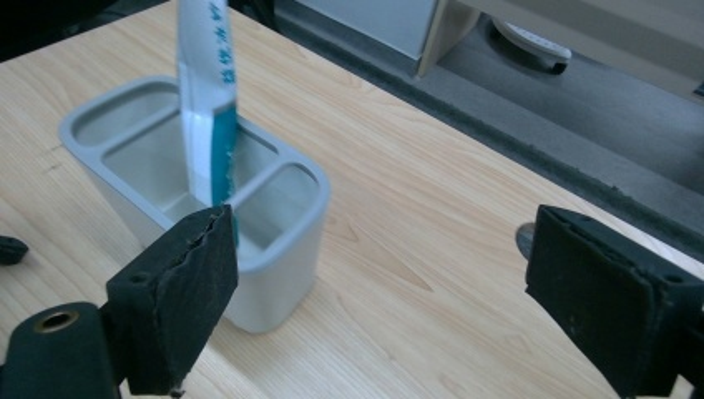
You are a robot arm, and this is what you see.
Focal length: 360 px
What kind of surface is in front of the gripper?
It is a light tabletop with a wood-grain pattern.
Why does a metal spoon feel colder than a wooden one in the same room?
Metal conducts heat away from your hand faster than wood does, even though both are at the same temperature.
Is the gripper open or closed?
It's open.
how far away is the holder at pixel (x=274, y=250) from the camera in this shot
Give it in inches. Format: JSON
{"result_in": 6.6}
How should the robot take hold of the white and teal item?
Grip its upper part gently and lift it straight up so that it doesn't catch on the sides.
